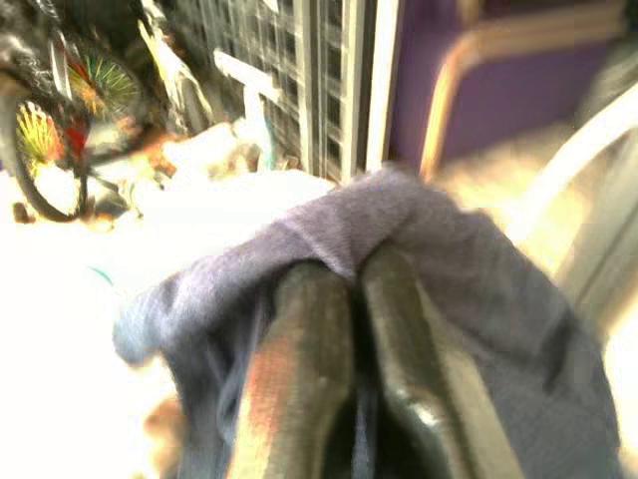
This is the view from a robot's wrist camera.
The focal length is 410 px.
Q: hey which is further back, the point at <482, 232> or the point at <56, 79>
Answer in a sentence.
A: It would be the point at <56, 79>.
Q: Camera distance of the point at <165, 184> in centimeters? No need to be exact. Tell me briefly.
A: 119cm or so.
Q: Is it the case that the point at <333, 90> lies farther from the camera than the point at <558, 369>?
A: yes
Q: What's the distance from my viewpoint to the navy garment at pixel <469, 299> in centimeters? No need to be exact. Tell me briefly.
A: Somewhere near 11cm.
